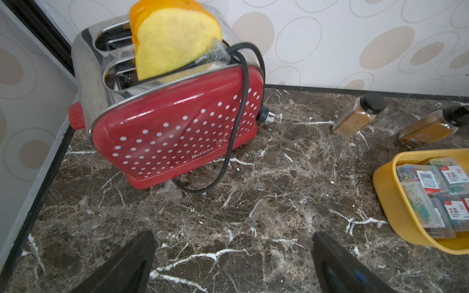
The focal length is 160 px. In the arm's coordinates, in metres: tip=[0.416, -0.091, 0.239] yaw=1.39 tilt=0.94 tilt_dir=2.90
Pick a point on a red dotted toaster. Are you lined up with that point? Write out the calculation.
Red dotted toaster: at (158, 124)
Where the gripper would land if lowered vertically: (222, 236)
Offset right in the picture ≈ -0.080 m
Offset up in the picture ≈ 0.109 m
Picture right, in the arm's axes = (cos(yaw), sin(yaw)) = (cos(1.39), sin(1.39)) = (0.180, 0.984)
Picture up, in the arm's axes = (-sin(yaw), cos(yaw)) = (-0.984, 0.180)
Move = offset right * picture right + offset up * picture up = -0.080 * (0.180, 0.984) + 0.109 * (-0.984, 0.180) = (-0.122, -0.059) m
New position = tip + move = (0.416, -0.091) + (-0.122, -0.059) = (0.294, -0.150) m
Distance to move = sqrt((-0.122)^2 + (-0.059)^2) = 0.136 m
Lined up (within 0.02 m)? 0.136 >= 0.02, so no
